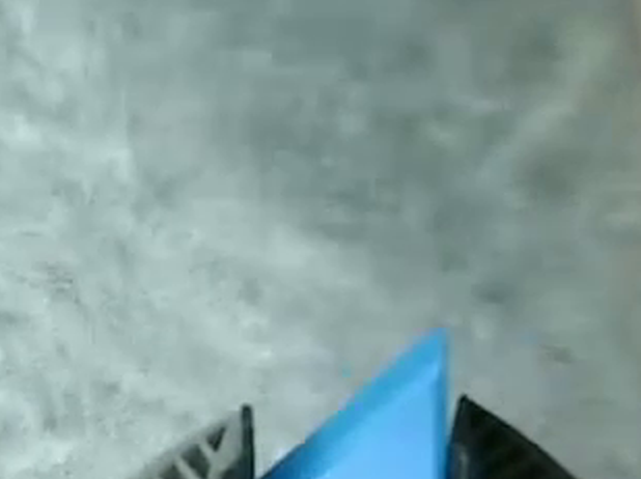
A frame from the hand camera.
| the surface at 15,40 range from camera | 0.15 m. |
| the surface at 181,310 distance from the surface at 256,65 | 0.04 m. |
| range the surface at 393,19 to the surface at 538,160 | 0.03 m. |
